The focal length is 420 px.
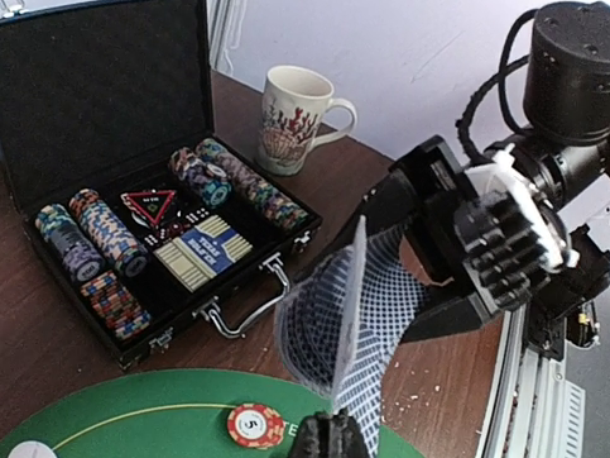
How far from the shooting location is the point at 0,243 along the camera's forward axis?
400mm

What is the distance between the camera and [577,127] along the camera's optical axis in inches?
7.12

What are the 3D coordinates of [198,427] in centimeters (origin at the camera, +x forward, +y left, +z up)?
(33.7, 9.3, -17.2)

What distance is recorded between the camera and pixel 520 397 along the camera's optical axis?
0.440 m

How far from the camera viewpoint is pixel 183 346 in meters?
0.391

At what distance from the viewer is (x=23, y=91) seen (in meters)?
0.355

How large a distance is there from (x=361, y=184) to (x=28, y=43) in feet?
1.652

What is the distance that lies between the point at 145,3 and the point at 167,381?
416mm

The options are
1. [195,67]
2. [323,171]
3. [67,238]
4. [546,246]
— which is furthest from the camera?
[323,171]

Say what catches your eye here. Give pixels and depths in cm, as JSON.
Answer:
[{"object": "deck", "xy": [395, 301], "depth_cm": 20.1}, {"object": "case", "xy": [100, 76], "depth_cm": 42.5}]

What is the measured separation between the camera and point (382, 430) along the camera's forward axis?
0.383m

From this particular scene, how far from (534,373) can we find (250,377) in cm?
36.0

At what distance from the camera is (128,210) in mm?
464

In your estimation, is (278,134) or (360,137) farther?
(360,137)

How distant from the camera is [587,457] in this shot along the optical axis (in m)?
0.387

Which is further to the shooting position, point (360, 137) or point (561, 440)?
point (360, 137)

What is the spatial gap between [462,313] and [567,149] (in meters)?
0.112

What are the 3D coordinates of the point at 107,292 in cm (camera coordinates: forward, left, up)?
(36.4, 18.3, -6.0)
